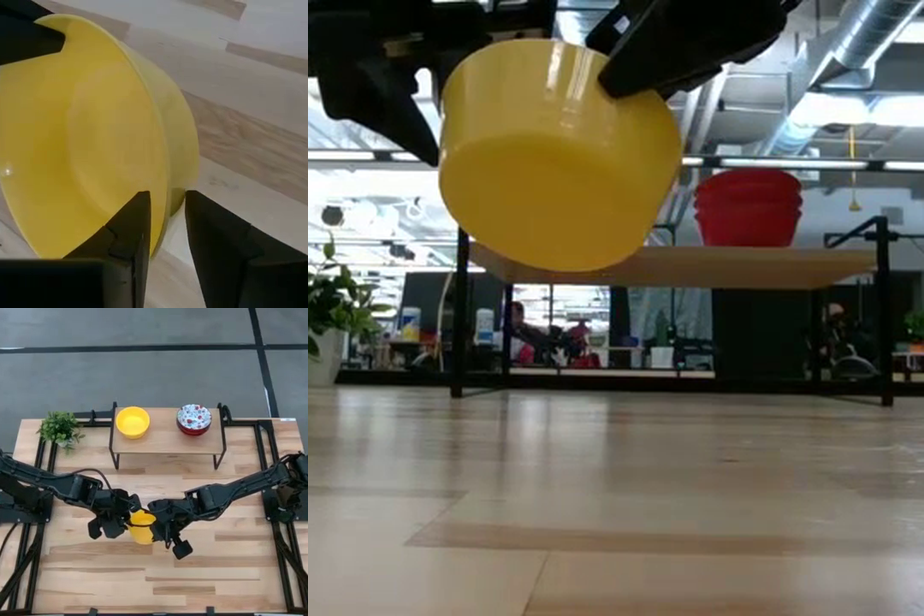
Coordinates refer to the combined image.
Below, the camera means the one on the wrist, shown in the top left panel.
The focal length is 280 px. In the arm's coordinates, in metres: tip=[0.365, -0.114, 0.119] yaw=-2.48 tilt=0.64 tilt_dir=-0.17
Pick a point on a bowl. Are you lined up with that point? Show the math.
Bowl: pixel (83, 146)
Spot straight below the gripper: (230, 196)
Gap right in the picture ≈ -0.067 m
Gap up in the picture ≈ 0.031 m
Picture right, in the arm's axes = (cos(yaw), sin(yaw)) = (cos(-2.48), sin(-2.48)) = (-0.789, -0.614)
Picture up, in the arm's axes = (-sin(yaw), cos(yaw)) = (0.614, -0.789)
Move = gap right * picture right + gap up * picture up = -0.067 * (-0.789, -0.614) + 0.031 * (0.614, -0.789) = (0.072, 0.017) m
Goal = tip + move = (0.365, -0.114) + (0.072, 0.017) = (0.437, -0.097) m
Distance to move = sqrt(0.072^2 + 0.017^2) = 0.074 m
Lined up (within 0.02 m)? 0.074 >= 0.02, so no
